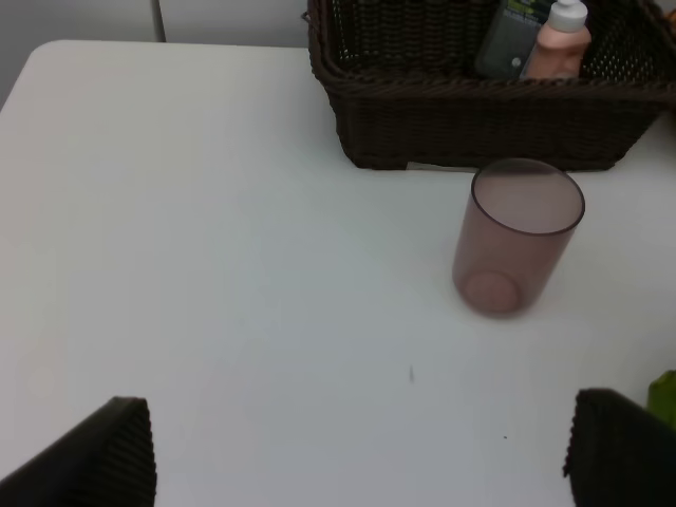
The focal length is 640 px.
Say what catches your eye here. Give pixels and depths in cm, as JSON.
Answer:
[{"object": "cup", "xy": [515, 237], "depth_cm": 37.7}, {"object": "grey bottle", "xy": [507, 38], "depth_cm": 55.9}, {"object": "dark basket", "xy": [485, 116], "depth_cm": 48.2}, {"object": "pink bottle", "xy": [557, 42], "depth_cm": 49.3}]

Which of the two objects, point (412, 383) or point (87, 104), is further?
point (87, 104)

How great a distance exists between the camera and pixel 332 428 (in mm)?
387

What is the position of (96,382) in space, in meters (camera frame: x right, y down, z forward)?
(-0.152, 0.077, 0.398)

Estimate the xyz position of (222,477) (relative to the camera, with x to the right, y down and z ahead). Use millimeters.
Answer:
(-69, 124, 364)

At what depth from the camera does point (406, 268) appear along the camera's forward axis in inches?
18.56

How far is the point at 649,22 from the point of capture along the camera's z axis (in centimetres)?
53.3

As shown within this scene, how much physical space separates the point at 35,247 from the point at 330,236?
213 mm

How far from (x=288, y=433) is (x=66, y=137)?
1.079 ft

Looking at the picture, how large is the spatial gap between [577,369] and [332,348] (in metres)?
0.161

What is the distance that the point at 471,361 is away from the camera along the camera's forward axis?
42.3 cm

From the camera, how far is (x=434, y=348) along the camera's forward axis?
0.428m

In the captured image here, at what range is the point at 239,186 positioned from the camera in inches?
20.40

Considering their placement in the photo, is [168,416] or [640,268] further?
[640,268]

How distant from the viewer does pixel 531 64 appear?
1.711 feet

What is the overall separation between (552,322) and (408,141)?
6.95 inches

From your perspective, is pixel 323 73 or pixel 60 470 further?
pixel 323 73

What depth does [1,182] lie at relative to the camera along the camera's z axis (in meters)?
0.505
